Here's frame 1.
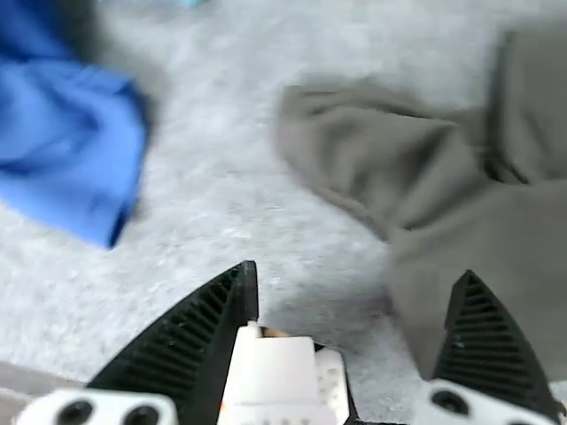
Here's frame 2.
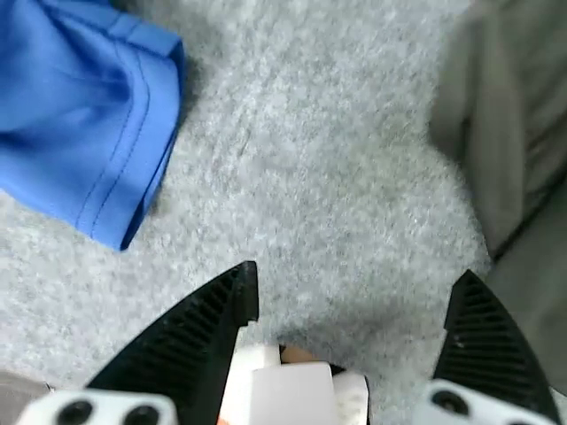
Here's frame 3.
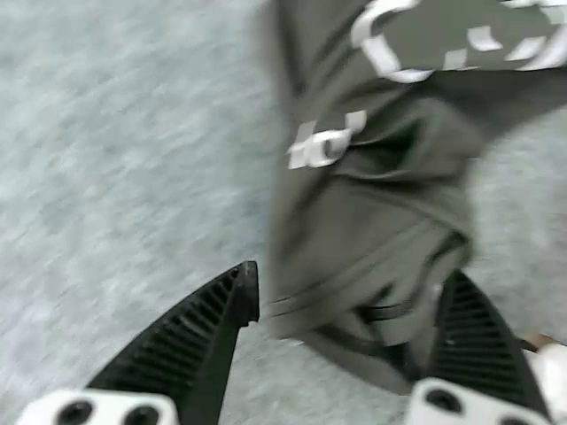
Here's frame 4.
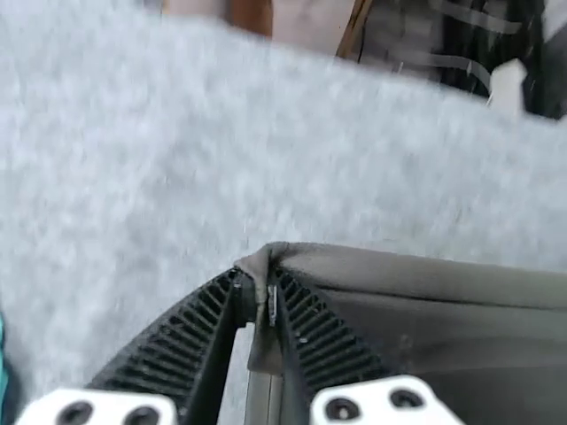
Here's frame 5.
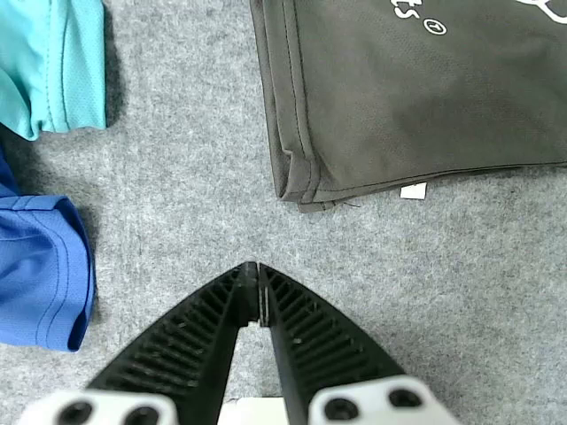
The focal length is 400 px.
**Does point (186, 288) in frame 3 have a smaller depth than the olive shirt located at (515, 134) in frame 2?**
no

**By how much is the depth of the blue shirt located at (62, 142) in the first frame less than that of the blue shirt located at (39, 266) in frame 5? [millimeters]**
47

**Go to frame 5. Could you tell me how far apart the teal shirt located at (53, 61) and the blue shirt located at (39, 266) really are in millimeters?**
114

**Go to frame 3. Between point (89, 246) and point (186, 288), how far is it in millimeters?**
47

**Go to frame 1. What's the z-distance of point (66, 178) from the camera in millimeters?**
200

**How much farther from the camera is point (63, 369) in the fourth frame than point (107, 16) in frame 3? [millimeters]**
35

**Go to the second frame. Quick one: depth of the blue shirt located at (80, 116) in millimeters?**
148

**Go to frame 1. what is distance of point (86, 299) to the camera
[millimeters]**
244

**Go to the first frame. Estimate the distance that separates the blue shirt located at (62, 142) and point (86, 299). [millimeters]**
104

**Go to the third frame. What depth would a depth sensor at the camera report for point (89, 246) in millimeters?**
182

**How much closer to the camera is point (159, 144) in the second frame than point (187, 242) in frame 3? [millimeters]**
29

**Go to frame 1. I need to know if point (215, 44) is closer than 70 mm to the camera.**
no

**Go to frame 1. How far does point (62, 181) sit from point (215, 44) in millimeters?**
100

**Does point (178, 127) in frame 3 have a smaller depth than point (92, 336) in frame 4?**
yes

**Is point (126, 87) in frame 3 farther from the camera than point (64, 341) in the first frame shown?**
no

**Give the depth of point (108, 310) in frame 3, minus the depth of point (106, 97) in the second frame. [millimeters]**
37

